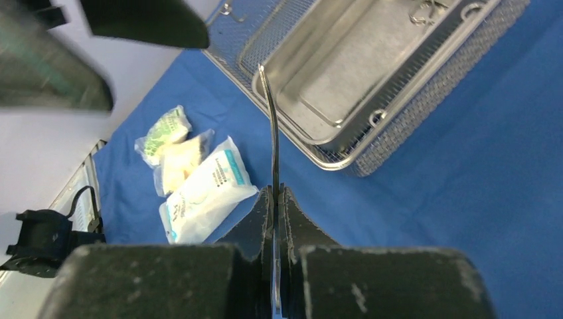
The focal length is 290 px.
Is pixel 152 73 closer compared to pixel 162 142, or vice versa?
pixel 162 142

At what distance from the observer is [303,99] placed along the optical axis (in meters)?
0.370

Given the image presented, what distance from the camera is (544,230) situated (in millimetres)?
208

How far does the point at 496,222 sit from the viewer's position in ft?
0.735

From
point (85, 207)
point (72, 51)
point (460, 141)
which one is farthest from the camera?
point (85, 207)

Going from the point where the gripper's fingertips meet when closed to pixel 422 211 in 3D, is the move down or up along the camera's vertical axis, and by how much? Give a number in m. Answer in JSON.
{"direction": "down", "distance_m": 0.028}

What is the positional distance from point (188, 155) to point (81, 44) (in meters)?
0.364

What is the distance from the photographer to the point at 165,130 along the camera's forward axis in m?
0.484

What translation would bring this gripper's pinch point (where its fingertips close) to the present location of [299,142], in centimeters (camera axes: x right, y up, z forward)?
(2.0, 3.4, 12.6)

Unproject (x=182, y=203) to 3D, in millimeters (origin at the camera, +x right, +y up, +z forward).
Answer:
(-128, -56, 378)

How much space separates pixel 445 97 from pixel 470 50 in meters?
0.046

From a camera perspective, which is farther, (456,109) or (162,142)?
(162,142)

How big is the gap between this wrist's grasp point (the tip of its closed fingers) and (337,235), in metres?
0.165

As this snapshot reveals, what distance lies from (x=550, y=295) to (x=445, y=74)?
6.97 inches

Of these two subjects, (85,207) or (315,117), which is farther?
(85,207)

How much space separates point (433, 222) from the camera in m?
0.248

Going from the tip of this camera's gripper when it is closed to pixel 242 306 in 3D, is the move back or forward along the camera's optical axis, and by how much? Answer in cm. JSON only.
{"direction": "back", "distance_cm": 10.6}

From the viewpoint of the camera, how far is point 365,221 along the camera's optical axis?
0.280 metres

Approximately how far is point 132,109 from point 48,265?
399mm

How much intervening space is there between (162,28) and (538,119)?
0.286 m

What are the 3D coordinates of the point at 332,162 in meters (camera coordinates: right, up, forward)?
(0.046, -0.002, 0.252)

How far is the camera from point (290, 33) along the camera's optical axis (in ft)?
1.175

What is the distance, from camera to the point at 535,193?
0.217m

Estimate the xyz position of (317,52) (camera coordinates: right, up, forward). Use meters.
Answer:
(0.049, 0.144, 0.383)

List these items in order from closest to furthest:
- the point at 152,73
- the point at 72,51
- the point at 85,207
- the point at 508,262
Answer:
the point at 72,51, the point at 508,262, the point at 85,207, the point at 152,73

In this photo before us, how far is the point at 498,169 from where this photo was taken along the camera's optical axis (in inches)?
9.23
